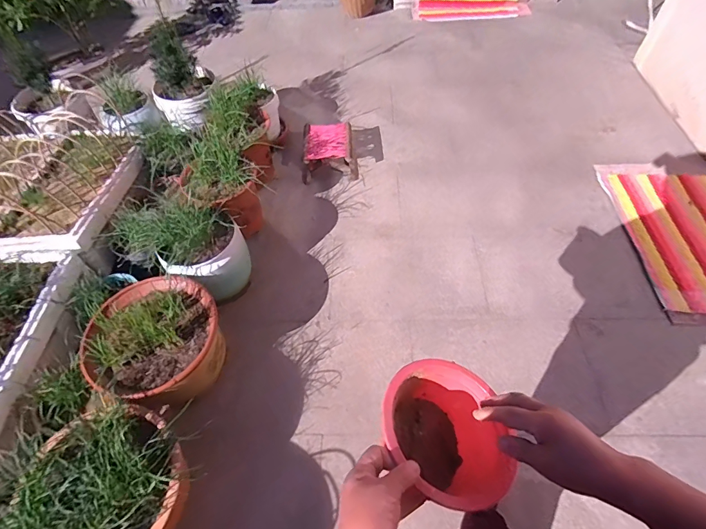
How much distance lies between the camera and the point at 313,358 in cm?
141.5

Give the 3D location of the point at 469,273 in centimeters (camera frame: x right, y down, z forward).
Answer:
(48.3, 3.9, 162.4)

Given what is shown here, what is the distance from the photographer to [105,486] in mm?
900

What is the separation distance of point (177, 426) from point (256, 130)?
48.56 inches

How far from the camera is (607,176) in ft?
6.513

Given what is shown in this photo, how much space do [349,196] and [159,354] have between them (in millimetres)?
1119

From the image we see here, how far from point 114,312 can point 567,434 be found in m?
1.181

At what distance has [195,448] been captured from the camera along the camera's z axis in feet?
3.944

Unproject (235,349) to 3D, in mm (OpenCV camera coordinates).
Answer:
(-440, 317, 1468)

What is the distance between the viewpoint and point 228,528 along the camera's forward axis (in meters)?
1.084

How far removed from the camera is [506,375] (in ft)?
4.505

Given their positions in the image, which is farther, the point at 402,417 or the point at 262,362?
the point at 262,362

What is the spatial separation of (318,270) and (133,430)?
2.896 ft

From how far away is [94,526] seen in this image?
0.870 meters

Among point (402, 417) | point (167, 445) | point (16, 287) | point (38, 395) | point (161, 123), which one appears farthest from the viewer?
point (161, 123)

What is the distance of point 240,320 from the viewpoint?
1.615 m

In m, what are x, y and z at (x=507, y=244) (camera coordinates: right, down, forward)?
(0.680, -0.089, 1.725)

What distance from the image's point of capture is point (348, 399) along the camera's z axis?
132.3 centimetres

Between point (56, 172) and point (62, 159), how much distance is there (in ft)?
0.209

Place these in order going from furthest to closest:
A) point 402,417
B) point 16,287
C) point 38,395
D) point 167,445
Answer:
1. point 16,287
2. point 38,395
3. point 167,445
4. point 402,417

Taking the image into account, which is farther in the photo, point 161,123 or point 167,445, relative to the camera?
point 161,123

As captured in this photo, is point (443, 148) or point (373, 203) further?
point (443, 148)

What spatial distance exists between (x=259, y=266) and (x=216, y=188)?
15.34 inches
